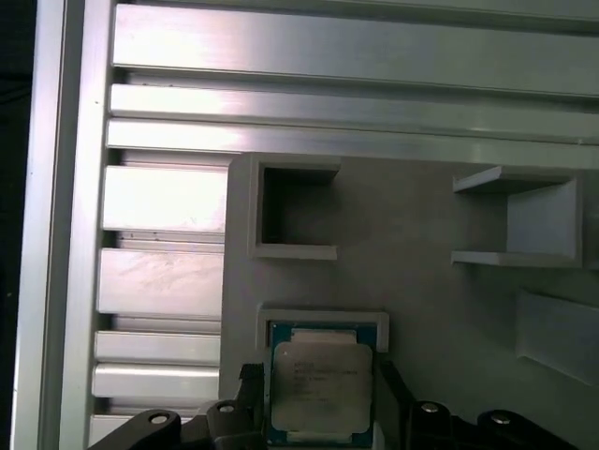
### camera to the square pocket seen at <296, 211> distance pls
Options: 8.8 centimetres | 17.5 centimetres | 34.6 centimetres | 4.5 centimetres
17.5 centimetres

### The grey fixture plate seen at <421, 281>: less than 10 centimetres from camera?
Options: Yes | No
No

### Looking at this photo, what's the depth of the slatted counter seen at <158, 197>?
Options: 29.1 centimetres | 18.0 centimetres
18.0 centimetres

### What's the distance to the walled bracket seen at <564, 220> from the camera position?
Options: 29.6 centimetres | 14.3 centimetres | 9.9 centimetres | 20.6 centimetres
14.3 centimetres

